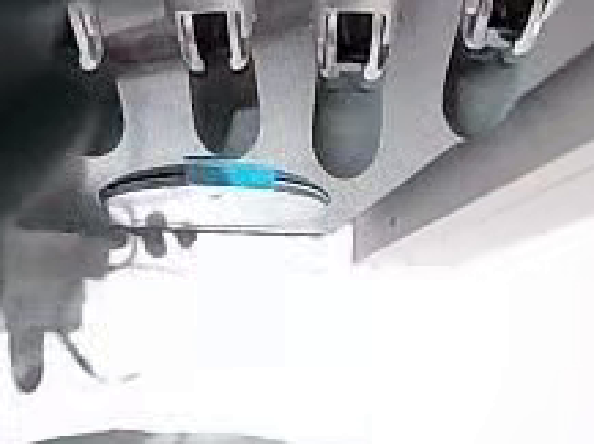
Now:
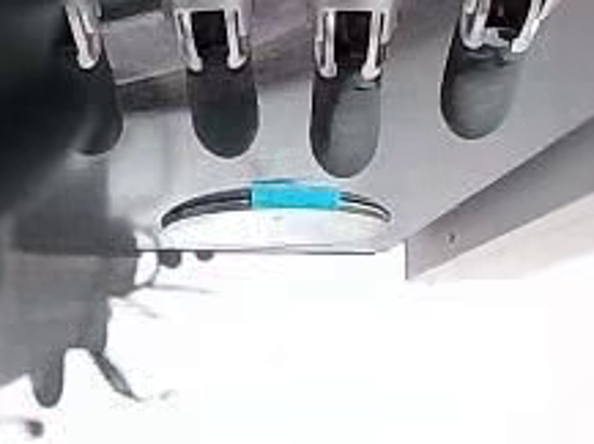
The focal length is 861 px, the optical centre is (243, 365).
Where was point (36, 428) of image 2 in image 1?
out of view
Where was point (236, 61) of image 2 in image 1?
on the gripper
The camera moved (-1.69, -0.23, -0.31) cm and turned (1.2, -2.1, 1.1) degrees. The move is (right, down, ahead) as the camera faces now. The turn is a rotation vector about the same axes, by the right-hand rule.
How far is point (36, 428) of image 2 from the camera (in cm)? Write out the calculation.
Match in image 1: out of view, so can't triangulate
Depth ≈ 57.3 cm
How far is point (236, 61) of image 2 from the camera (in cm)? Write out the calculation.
Match in image 1: it moves with the camera, so can't triangulate
Depth ≈ 16.9 cm
